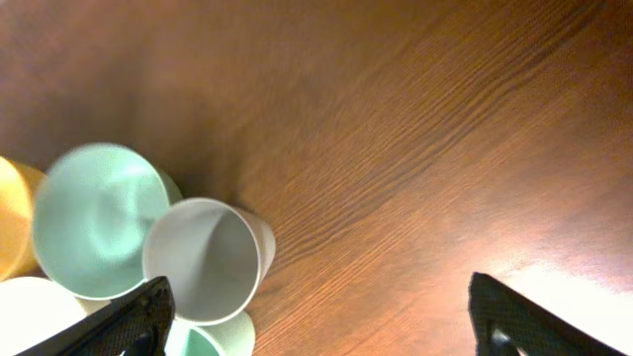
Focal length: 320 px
Give the distance from the end effector fingertips to the teal bowl at (106,194). Give it in millimetres. Roughly is fine. Tell me briefly.

Around 276 millimeters, I'd say.

Give the distance from the end effector fingertips to the yellow bowl at (21,177). Give it in millimetres. Roughly is fine. Tell me briefly.

Around 288 millimeters, I'd say.

